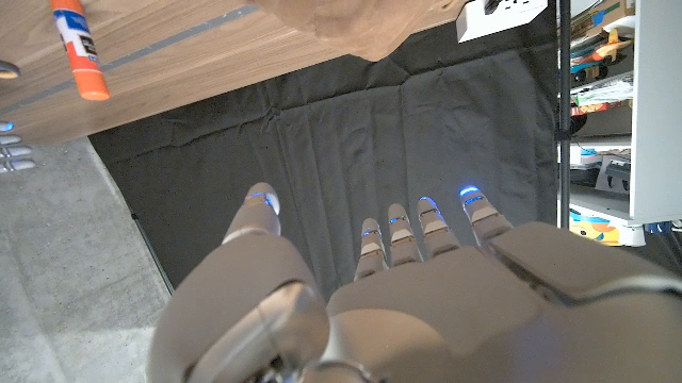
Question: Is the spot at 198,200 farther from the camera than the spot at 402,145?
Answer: Yes.

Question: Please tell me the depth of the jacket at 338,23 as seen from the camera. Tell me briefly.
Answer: I can't spot any jacket.

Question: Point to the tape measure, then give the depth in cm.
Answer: I can't answer that: there isn't a tape measure in the photo.

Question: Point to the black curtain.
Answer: 352,139

